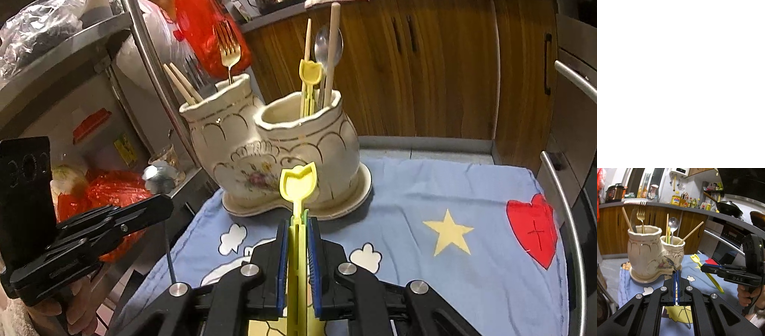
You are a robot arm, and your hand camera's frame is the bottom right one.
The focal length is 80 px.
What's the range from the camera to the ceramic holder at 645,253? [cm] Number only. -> 15.7
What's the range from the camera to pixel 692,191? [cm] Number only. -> 116.8
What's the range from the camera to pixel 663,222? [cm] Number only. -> 97.9
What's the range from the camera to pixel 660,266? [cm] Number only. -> 21.3
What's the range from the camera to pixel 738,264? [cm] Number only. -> 44.1
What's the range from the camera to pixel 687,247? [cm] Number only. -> 97.9
